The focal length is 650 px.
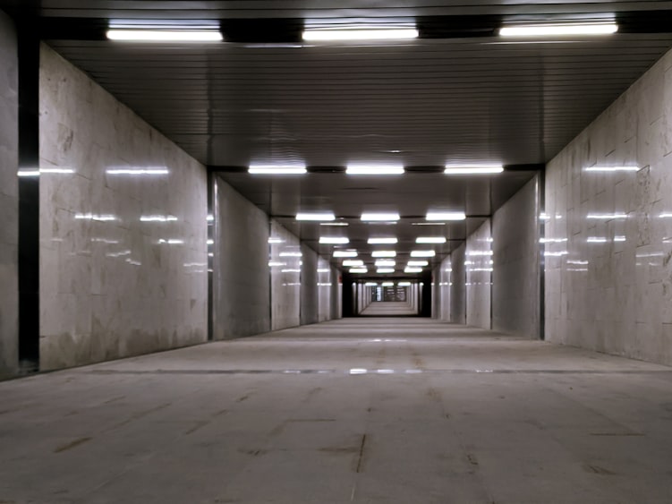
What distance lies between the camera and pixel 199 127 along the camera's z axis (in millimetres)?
13696

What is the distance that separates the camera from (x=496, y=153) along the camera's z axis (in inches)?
622

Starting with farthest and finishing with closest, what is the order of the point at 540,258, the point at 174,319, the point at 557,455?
1. the point at 540,258
2. the point at 174,319
3. the point at 557,455

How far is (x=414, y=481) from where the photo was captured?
361cm

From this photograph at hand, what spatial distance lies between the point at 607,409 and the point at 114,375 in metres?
6.42

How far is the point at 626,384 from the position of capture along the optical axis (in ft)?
25.1

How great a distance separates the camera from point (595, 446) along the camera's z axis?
439 centimetres

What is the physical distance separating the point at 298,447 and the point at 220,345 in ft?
38.3

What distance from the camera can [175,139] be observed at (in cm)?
1472

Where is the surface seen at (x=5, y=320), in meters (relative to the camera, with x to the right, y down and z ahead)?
(-4.14, 0.86, 8.51)

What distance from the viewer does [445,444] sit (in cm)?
452

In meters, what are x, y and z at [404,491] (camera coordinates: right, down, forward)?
(0.36, 1.25, 3.42)

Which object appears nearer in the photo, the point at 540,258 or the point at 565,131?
the point at 565,131

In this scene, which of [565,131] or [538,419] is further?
[565,131]

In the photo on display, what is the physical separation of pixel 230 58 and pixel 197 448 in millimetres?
6810

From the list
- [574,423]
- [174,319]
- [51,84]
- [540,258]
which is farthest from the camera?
[540,258]

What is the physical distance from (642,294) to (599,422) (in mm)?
5970

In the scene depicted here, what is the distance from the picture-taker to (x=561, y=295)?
15.7 metres

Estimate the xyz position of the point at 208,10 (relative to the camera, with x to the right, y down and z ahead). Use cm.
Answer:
(-159, -302, 831)

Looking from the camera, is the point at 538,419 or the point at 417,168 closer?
the point at 538,419

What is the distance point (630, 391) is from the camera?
705 centimetres

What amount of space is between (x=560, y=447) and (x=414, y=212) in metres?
20.4

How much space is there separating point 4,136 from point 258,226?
51.4 ft
